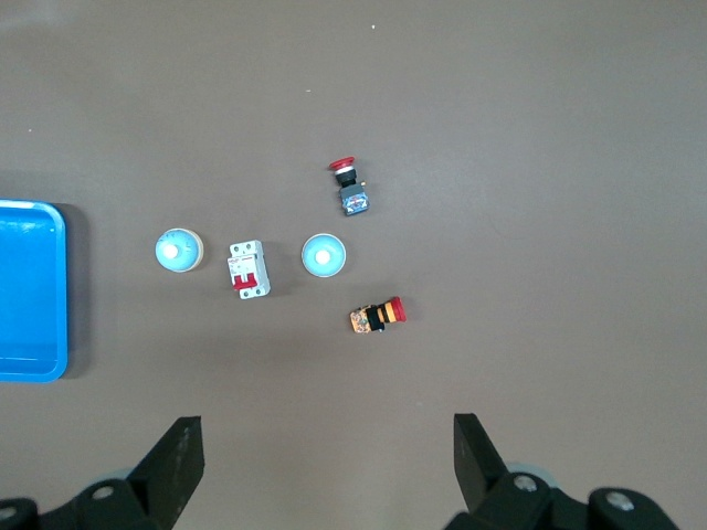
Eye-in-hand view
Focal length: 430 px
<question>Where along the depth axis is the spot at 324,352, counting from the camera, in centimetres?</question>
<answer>64.9 cm</answer>
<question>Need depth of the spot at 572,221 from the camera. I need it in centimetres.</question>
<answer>63.1 cm</answer>
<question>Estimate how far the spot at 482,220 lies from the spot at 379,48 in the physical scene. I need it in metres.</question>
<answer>0.288 m</answer>
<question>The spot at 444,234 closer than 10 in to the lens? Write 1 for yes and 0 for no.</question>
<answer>0</answer>
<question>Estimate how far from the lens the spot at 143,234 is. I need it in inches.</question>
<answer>24.8 in</answer>
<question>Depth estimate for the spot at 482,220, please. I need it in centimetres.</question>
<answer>63.0 cm</answer>
